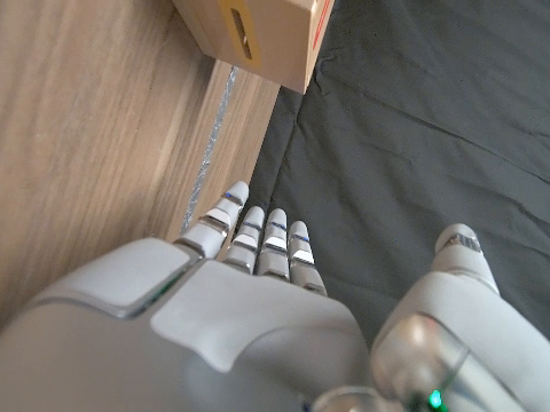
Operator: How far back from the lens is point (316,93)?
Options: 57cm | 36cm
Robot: 57cm
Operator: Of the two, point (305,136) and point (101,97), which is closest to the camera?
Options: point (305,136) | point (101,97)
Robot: point (101,97)
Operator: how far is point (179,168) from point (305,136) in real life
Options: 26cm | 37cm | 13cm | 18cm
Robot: 37cm
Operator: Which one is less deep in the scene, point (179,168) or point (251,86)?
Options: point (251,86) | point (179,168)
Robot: point (179,168)
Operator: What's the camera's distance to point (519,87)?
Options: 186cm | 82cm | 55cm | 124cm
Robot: 55cm
